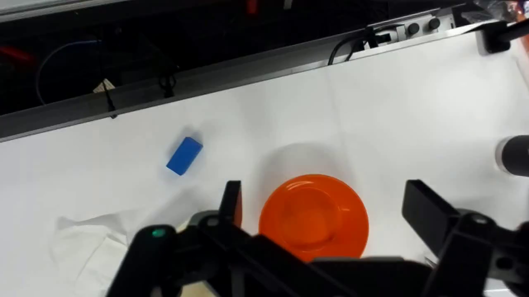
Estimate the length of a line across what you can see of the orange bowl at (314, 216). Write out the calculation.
Physical size ≈ 17.5 cm
Edge pixels: (258, 222), (366, 212)
Size in the image = sqrt((366 - 258)^2 + (222 - 212)^2) = 108 px
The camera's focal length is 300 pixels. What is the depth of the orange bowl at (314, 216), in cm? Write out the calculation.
Distance = focal length * physical size / size in the image = 300 * 17.5 / 108 = 48.6 cm
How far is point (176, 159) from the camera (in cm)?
50.6
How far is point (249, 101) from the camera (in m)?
0.531
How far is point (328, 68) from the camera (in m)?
0.532
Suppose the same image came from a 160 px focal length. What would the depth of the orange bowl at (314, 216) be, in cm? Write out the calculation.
Distance = focal length * physical size / size in the image = 160 * 17.5 / 108 = 25.9 cm
